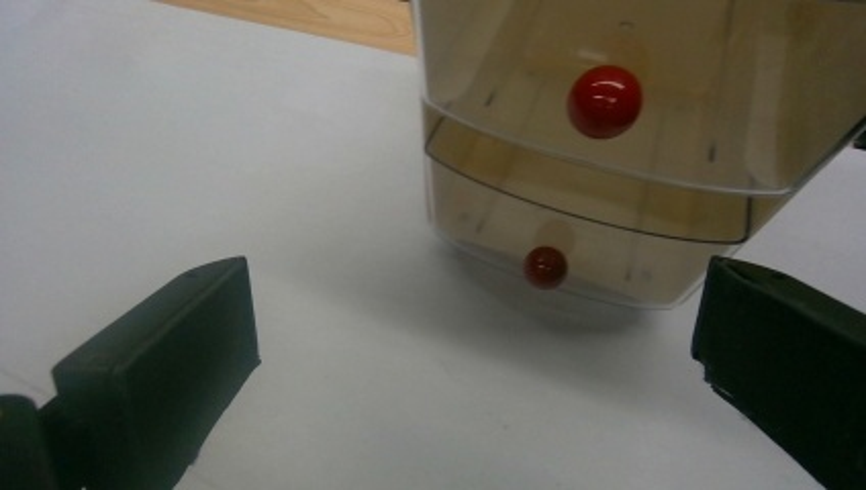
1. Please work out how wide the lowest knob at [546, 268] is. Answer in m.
0.017 meters
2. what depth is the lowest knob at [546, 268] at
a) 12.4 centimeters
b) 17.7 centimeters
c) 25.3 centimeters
b
